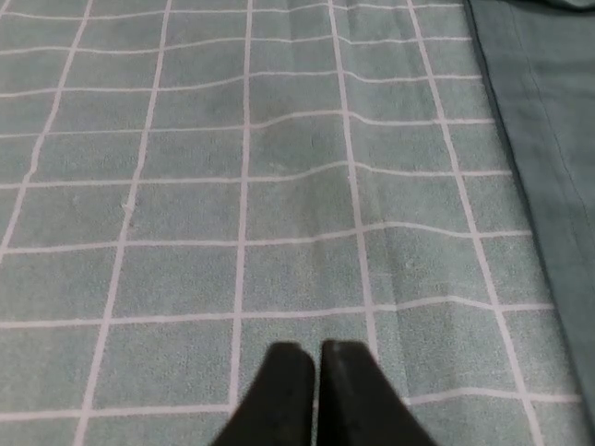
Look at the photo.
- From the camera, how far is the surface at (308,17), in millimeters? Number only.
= 465
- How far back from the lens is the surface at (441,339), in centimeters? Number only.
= 29.2
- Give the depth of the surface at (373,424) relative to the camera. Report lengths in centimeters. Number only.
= 9.1
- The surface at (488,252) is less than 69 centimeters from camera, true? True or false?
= True.
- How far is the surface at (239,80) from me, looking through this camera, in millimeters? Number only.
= 420
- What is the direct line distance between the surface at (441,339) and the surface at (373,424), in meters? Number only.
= 0.206
